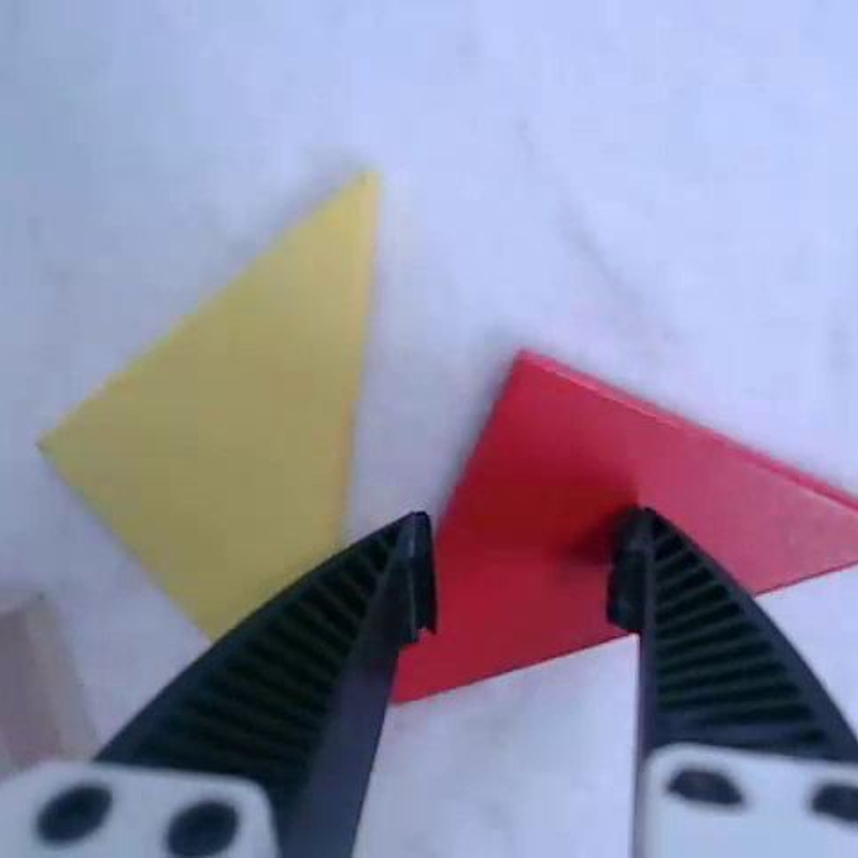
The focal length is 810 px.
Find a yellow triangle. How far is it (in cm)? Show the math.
Position in the image: (211, 447)
Opposite edges: (202, 306), (347, 480)
Span in pixels = sqrt((347 - 202)^2 + (480 - 306)^2) = 226 px
Physical span ≈ 3.7 cm
Distance from the camera = focal length * physical span / span in pixels = 810 * 3.7 / 226 = 13.3 cm
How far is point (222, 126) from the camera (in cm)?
12.4
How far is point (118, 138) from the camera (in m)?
0.12
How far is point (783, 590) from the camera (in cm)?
13.6
